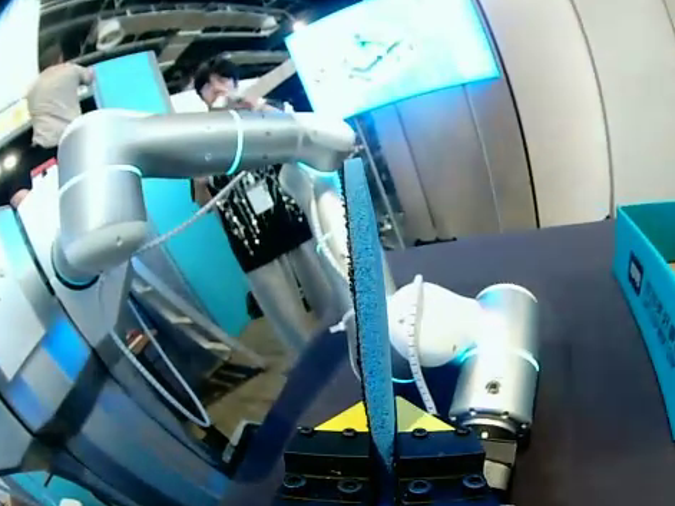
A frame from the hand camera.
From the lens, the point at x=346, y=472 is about 6.8 centimetres away.
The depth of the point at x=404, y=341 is 29.5 centimetres.
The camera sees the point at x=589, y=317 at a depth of 35.3 centimetres.
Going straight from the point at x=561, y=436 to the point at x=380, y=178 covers 205.7 centimetres.
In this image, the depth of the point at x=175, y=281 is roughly 197.4 centimetres.
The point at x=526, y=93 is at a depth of 124.7 centimetres.
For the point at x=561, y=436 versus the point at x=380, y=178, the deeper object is the point at x=380, y=178.
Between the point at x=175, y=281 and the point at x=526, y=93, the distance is 252.9 centimetres.
